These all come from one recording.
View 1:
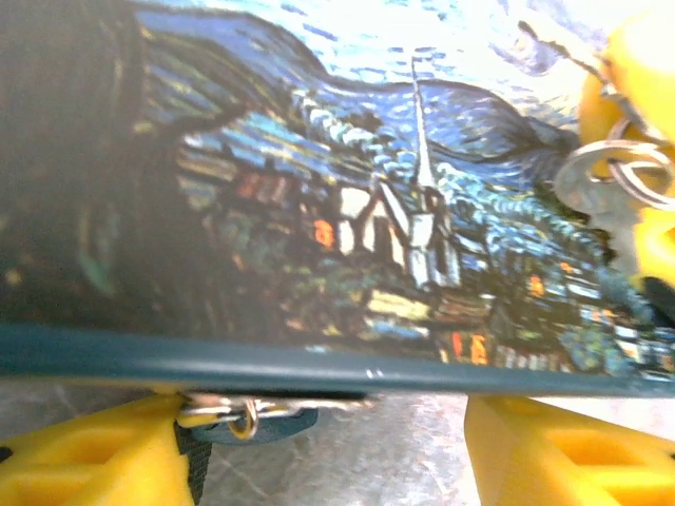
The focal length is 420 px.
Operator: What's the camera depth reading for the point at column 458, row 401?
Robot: 14.4 cm.
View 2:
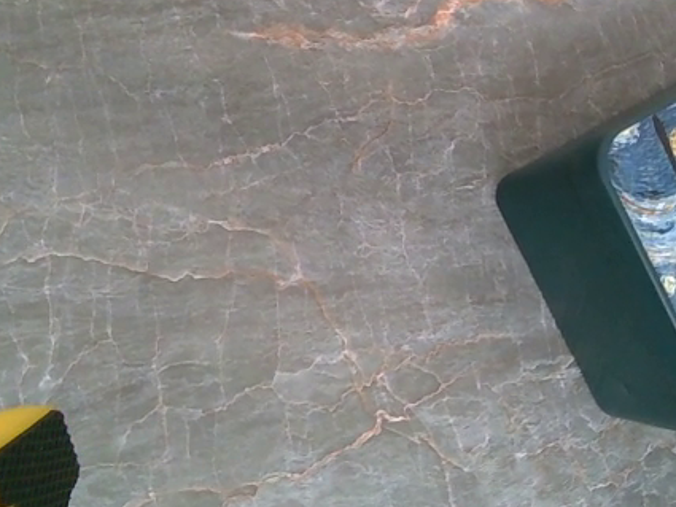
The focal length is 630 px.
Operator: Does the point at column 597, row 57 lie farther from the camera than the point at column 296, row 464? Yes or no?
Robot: Yes.
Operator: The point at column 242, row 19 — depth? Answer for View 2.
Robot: 25.5 cm.
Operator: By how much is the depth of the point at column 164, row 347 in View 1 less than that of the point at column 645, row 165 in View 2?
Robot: 17.3 cm.
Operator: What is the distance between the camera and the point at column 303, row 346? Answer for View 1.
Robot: 4.6 cm.
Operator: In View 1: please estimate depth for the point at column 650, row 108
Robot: 5.2 cm.
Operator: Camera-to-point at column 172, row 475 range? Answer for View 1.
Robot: 7.3 cm.
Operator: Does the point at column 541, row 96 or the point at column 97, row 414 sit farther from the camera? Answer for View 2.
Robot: The point at column 541, row 96.
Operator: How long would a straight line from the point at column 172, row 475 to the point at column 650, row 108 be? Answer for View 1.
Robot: 9.2 cm.
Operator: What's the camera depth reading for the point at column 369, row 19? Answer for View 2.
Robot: 27.1 cm.
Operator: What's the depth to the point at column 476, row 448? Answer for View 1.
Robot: 8.8 cm.
